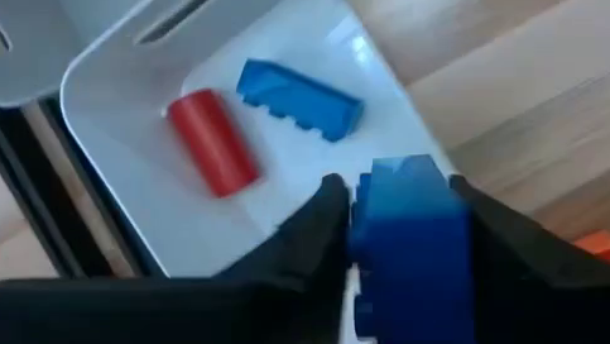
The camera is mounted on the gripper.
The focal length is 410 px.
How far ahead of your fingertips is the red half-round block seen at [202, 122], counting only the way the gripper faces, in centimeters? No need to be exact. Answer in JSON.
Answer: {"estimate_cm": 12}
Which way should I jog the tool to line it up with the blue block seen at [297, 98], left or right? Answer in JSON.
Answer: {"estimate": "left"}
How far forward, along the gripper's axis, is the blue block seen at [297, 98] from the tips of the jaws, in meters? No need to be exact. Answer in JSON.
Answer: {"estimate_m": 0.11}
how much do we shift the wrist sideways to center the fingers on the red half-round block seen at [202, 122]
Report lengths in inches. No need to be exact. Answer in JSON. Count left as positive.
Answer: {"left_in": 4}
